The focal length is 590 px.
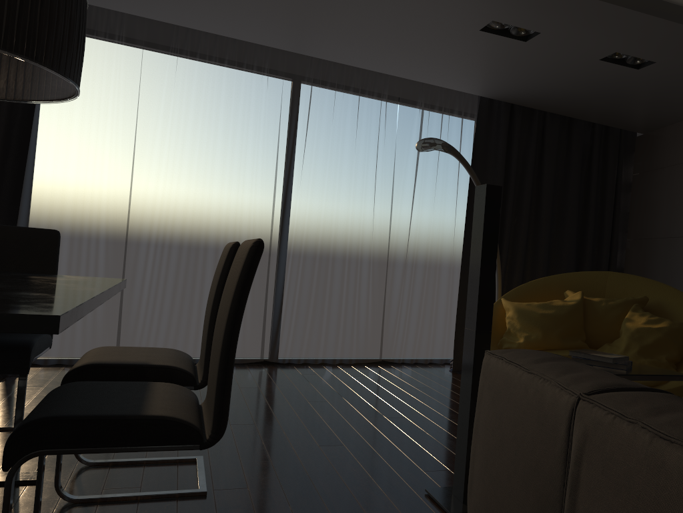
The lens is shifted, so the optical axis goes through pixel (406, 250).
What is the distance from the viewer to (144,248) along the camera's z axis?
450 cm

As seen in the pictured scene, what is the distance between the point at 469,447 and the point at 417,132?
3721 mm

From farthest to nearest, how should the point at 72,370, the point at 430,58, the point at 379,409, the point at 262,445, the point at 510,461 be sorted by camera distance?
the point at 430,58 > the point at 379,409 > the point at 262,445 > the point at 72,370 > the point at 510,461

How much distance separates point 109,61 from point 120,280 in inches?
99.7

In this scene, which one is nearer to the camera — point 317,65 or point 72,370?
point 72,370

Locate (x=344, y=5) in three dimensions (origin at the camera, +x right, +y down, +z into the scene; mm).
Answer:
(-380, -1517, 3639)

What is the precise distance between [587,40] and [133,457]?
3557mm

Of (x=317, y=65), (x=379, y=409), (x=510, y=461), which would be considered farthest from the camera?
(x=317, y=65)

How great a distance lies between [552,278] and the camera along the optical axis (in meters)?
4.48

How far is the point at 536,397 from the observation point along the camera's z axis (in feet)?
5.06

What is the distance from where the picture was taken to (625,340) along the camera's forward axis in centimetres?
365

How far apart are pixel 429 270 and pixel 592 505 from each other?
448cm

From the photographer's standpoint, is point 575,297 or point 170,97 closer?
point 575,297

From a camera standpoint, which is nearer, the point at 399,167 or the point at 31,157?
the point at 31,157

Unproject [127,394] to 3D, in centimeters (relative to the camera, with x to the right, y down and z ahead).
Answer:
(-80, 41, 168)

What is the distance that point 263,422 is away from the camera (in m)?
3.24

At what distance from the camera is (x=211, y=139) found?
4732 millimetres

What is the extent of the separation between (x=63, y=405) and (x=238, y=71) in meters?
3.85

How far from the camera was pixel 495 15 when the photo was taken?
11.9ft

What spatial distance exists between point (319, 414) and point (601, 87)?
11.1ft

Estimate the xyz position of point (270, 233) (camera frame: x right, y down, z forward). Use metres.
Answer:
(-1.14, -0.14, 4.95)

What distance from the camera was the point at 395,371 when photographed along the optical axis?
5.16 meters

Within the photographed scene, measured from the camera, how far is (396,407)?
12.6 feet
